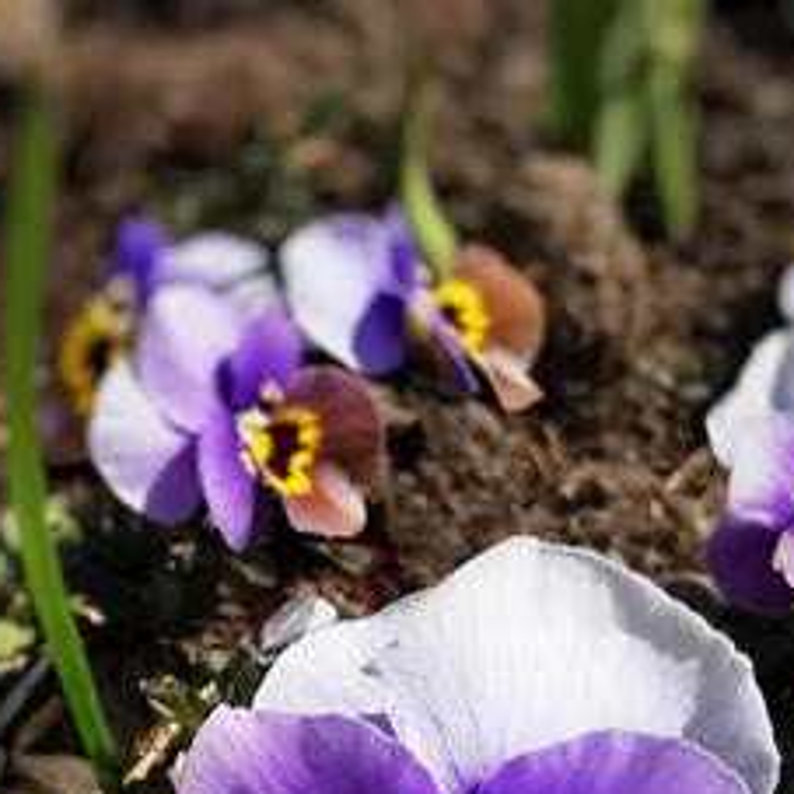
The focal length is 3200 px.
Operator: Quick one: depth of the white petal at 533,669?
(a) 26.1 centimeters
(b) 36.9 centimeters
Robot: (a)
